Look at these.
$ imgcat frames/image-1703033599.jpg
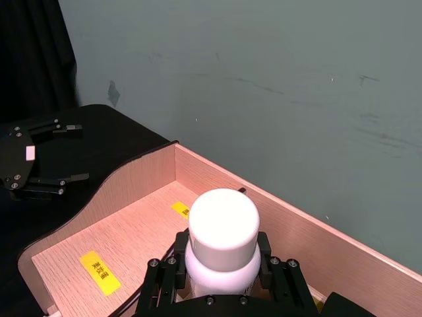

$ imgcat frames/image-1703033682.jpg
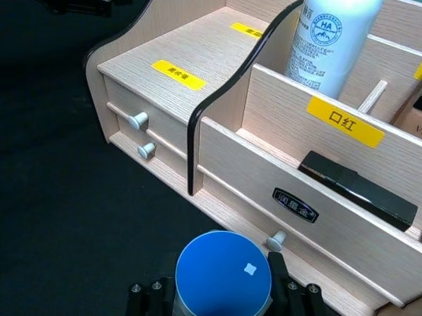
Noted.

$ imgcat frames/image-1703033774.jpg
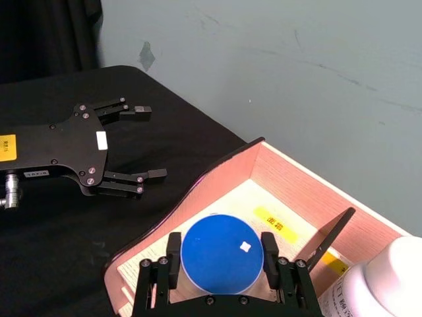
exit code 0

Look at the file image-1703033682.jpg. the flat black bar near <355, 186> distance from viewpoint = 19.7 cm.
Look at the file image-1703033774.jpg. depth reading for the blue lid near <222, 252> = 14.9 cm.
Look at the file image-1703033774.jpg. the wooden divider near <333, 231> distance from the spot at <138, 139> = 36.3 cm.
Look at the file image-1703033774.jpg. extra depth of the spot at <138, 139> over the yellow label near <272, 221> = 20.9 cm.
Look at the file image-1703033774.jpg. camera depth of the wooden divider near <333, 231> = 20.4 cm.
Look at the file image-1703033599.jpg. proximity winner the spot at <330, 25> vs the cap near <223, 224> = The cap near <223, 224>.
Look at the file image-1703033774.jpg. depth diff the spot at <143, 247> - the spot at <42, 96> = -32.1 cm.
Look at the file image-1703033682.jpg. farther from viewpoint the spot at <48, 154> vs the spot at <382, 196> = The spot at <48, 154>.
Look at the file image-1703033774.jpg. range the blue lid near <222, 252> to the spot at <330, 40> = 31.9 cm.
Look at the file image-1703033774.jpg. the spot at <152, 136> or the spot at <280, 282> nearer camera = The spot at <280, 282>.
